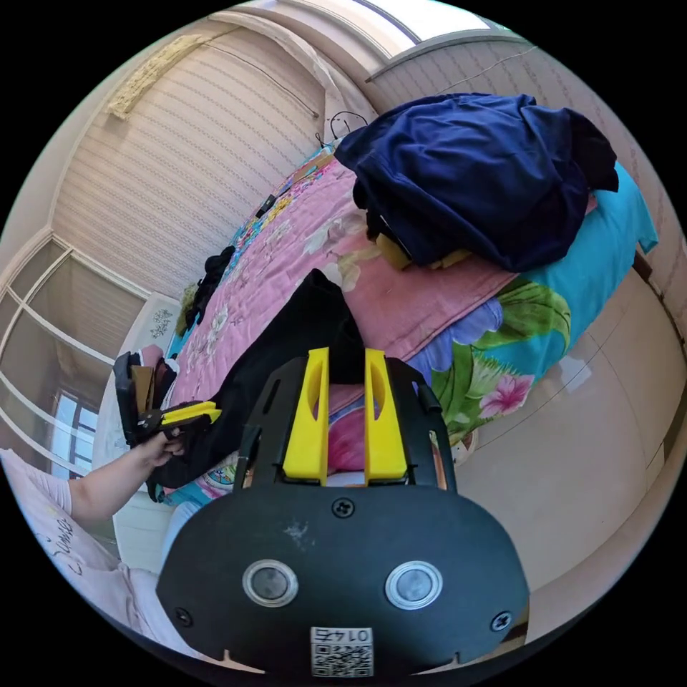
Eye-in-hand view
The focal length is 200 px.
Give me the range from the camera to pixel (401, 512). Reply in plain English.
Seen from the camera, pixel (401, 512) lies at a depth of 4.1 cm.
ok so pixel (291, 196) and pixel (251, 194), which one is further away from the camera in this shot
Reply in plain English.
In this photo, of pixel (291, 196) and pixel (251, 194), the more distant one is pixel (251, 194).
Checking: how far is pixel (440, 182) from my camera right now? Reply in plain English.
From the lens, pixel (440, 182) is about 10.0 cm away.
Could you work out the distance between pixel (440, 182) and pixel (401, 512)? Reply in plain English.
A straight line from pixel (440, 182) to pixel (401, 512) would be 17.8 cm long.
